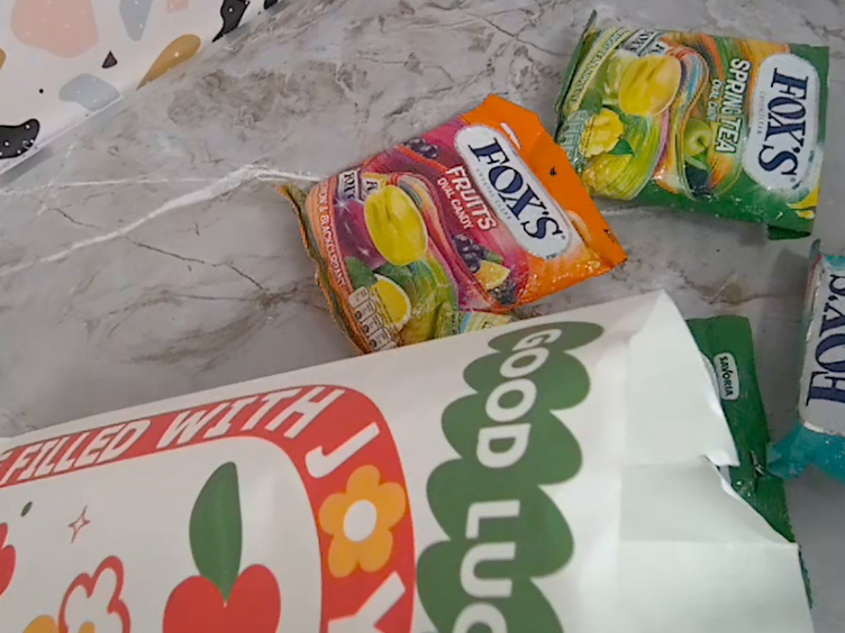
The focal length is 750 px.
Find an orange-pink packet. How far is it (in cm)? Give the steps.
Pixel: (470, 223)
Endpoints: (321, 287), (576, 173)
Size in pixels = √((576 - 321)² + (287 - 173)²) = 279 px
True size ≈ 16.1 cm
Depth = focal length × true size / size in pixels = 750 × 16.1 / 279 = 43.3 cm
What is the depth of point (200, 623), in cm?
13.6
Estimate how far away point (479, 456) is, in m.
0.12
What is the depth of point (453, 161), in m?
0.44
